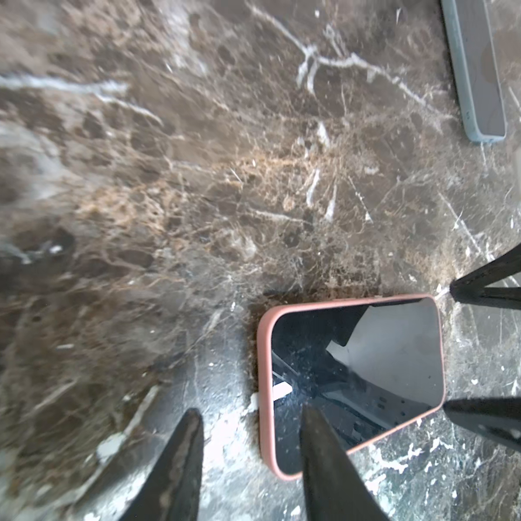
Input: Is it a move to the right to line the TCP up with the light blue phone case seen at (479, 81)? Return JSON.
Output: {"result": true}
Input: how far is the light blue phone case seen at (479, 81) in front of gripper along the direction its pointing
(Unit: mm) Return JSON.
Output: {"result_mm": 263}
